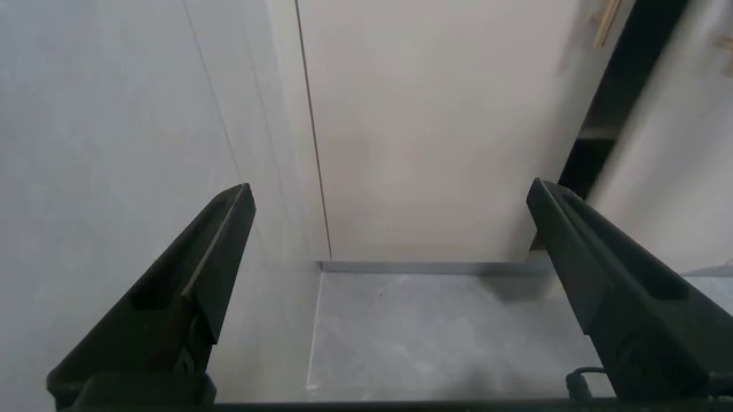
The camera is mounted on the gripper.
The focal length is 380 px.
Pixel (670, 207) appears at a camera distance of 0.683m.
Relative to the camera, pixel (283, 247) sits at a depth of 0.503m.
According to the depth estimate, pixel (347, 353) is 0.746m from the camera.
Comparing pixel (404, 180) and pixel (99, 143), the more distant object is pixel (404, 180).
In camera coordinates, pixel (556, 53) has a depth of 0.472m.
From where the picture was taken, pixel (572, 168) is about 0.617m away.
